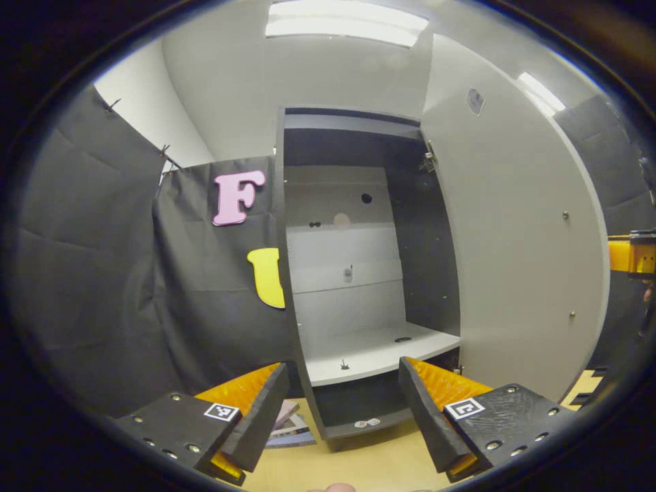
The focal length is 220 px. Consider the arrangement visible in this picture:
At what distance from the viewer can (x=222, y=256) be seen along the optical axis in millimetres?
996

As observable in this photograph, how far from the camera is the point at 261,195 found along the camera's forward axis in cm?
114.5

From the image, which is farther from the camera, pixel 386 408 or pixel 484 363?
pixel 386 408

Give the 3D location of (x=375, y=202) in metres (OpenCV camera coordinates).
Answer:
(0.173, -0.182, 0.774)

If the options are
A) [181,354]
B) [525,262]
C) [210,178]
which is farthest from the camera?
[210,178]

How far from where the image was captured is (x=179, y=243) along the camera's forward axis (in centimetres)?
94.4

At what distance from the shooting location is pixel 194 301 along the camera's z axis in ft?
2.840

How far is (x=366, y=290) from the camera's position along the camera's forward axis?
687 millimetres

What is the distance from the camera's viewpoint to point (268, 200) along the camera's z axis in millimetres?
1143

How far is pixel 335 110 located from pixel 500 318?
67.8 cm

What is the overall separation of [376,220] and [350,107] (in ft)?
1.441

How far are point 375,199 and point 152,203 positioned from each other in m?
1.203

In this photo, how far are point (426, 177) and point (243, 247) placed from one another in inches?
34.90

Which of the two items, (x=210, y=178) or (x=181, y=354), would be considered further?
(x=210, y=178)

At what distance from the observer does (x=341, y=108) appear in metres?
0.481

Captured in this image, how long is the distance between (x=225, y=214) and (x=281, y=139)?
800mm

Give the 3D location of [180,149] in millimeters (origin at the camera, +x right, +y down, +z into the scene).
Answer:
(-1645, -1219, 1791)

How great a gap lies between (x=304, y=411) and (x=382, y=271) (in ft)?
2.088

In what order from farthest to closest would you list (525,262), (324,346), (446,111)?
(324,346) > (446,111) > (525,262)

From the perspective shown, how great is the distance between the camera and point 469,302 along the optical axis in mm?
398

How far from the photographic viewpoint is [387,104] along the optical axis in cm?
200.6

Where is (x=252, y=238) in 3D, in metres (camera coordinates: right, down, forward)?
(-0.383, -0.042, 1.061)

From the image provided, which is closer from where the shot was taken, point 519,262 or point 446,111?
point 519,262
